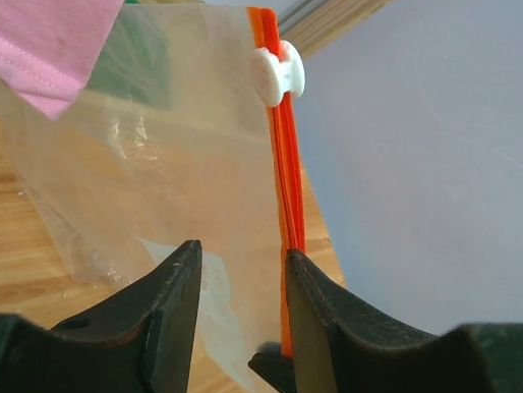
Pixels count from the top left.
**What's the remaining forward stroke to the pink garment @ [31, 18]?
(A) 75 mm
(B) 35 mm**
A

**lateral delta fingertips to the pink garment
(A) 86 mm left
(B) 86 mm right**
A

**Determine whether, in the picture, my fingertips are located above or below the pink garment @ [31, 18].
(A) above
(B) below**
B

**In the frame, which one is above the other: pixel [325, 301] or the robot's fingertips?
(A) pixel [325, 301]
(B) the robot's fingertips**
B

